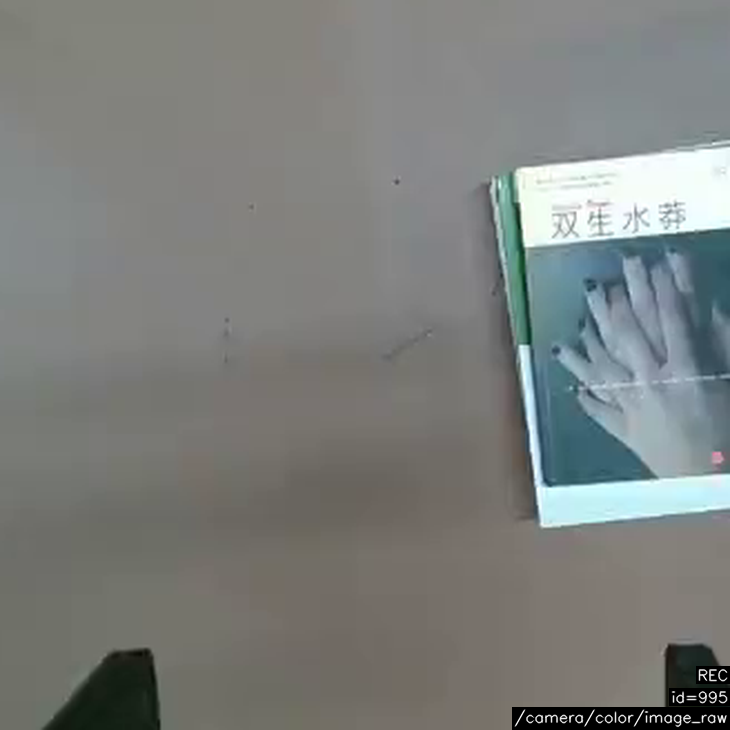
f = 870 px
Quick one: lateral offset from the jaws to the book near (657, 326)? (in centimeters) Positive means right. 13.1
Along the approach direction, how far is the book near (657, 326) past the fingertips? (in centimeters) 40.6
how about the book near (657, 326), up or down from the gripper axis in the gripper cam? up
